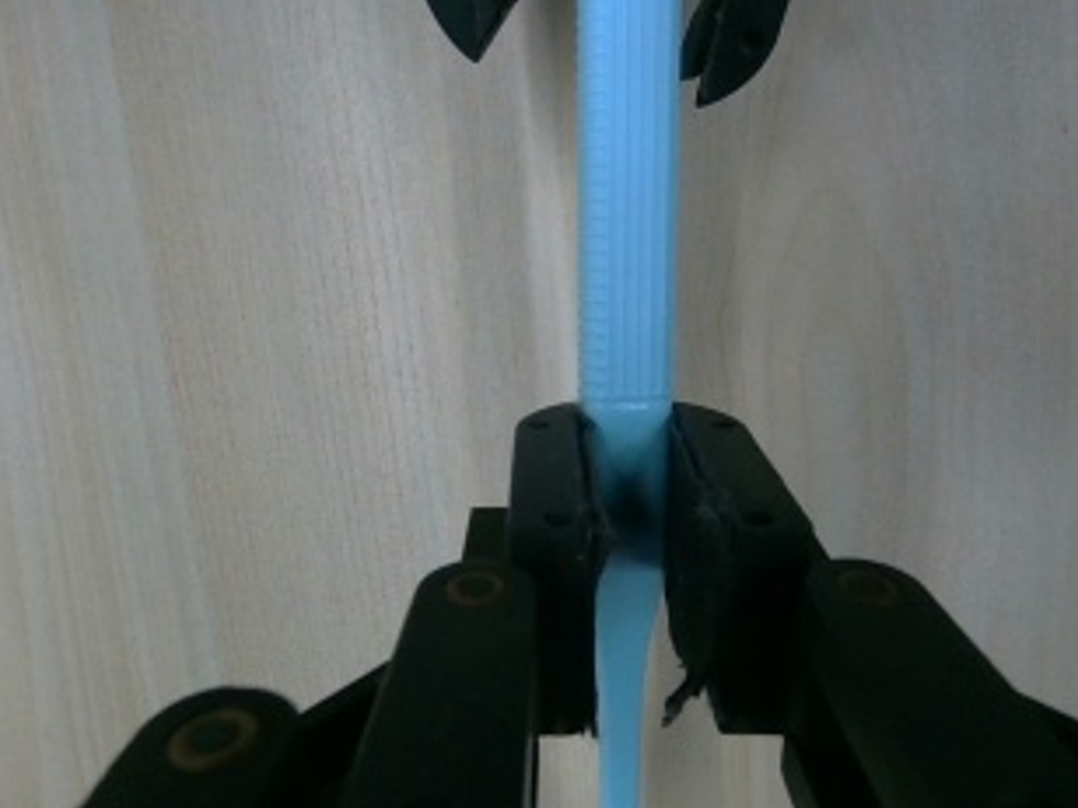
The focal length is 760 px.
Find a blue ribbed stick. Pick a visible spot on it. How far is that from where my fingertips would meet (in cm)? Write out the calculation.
Where the fingertips would meet: pixel (628, 463), depth ≈ 11.4 cm
Blue ribbed stick: pixel (628, 222), depth ≈ 8.2 cm
Ahead = object depth - fingertip depth = 8.2 - 11.4 = -3.2 cm
Right of the fingertips ≈ -0.3 cm
Down from the fingertips ≈ -2.8 cm
Straight-line distance = √(ahead² + right² + down²) = √((-3.2)² + (-0.3)² + (-2.8)²) = 4.3 cm
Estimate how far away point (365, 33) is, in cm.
13.8
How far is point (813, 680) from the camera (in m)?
0.067
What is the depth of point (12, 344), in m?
0.152
